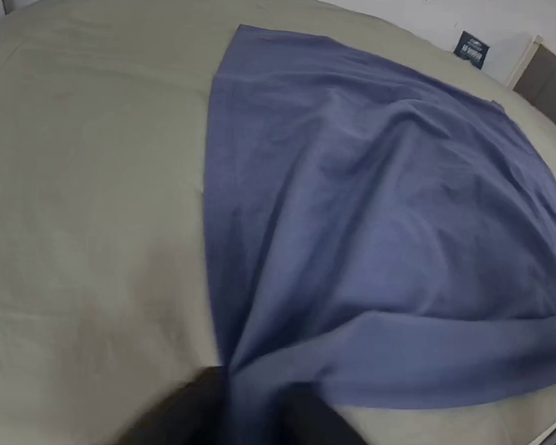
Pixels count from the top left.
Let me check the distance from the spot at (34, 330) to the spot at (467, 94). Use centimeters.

Looks like 59.5 cm.

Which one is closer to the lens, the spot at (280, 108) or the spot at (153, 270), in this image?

Looks like the spot at (153, 270).

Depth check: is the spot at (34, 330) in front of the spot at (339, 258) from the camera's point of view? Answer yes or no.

yes

